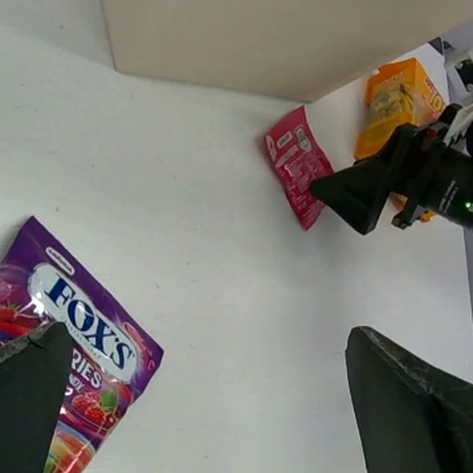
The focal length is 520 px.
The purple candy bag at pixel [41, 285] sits 7.5 in from the gripper's fingertips.
